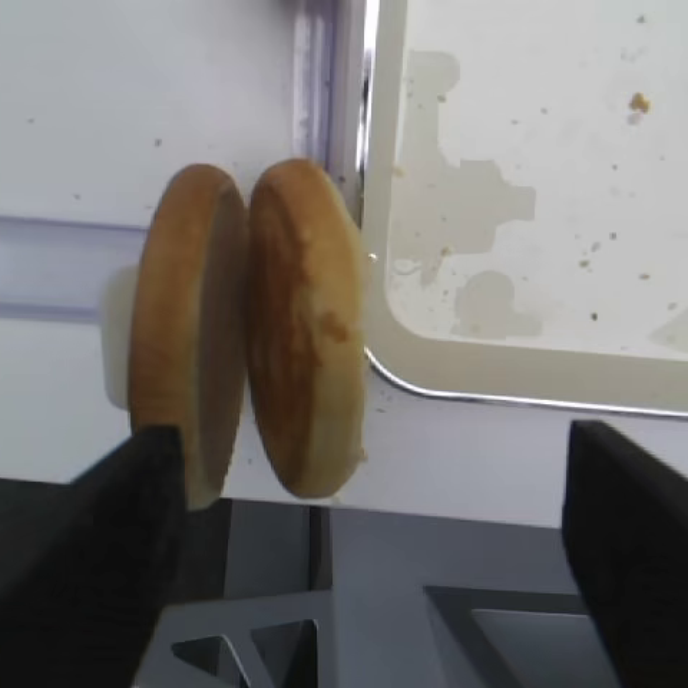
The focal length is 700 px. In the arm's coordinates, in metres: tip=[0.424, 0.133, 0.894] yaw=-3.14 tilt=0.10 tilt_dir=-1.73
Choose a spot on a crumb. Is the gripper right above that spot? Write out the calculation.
Crumb: at (641, 103)
Spot straight below the gripper: (370, 397)
Error right in the image ~ 0.083 m
Error up in the image ~ 0.061 m
Image right, in the arm's axes = (cos(yaw), sin(yaw)) = (cos(-3.14), sin(-3.14)) = (-1.000, -0.002)
Image up, in the arm's axes = (-sin(yaw), cos(yaw)) = (0.002, -1.000)
Move = error right * image right + error up * image up = 0.083 * (-1.000, -0.002) + 0.061 * (0.002, -1.000) = (-0.083, -0.061) m
New position = tip + move = (0.424, 0.133) + (-0.083, -0.061) = (0.341, 0.072) m
Length of the move = sqrt((-0.083)**2 + (-0.061)**2) = 0.103 m
Lined up (within 0.02 m)? 0.103 >= 0.02, so no
